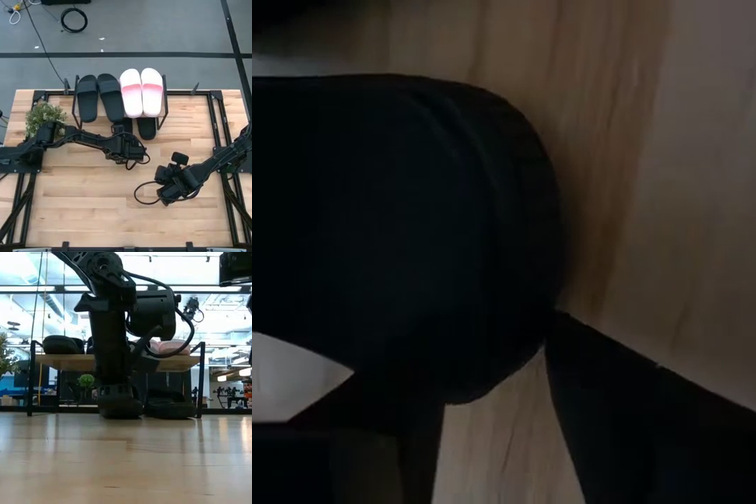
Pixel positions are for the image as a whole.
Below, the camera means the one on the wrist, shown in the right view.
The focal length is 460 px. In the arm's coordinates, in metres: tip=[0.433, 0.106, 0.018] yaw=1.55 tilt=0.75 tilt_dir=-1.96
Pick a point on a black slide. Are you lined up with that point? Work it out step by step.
Black slide: pixel (327, 238)
Going straight down, the gripper lands at: (497, 335)
Offset right in the picture: about -0.051 m
Offset up in the picture: about 0.022 m
Picture right, in the arm's axes = (cos(yaw), sin(yaw)) = (cos(1.55), sin(1.55)) = (0.021, 1.000)
Picture up, in the arm's axes = (-sin(yaw), cos(yaw)) = (-1.000, 0.021)
Move = offset right * picture right + offset up * picture up = -0.051 * (0.021, 1.000) + 0.022 * (-1.000, 0.021) = (-0.023, -0.051) m
Goal = tip + move = (0.433, 0.106) + (-0.023, -0.051) = (0.410, 0.055) m
Distance to move = sqrt((-0.023)^2 + (-0.051)^2) = 0.056 m
Lined up (within 0.02 m)? 0.056 >= 0.02, so no
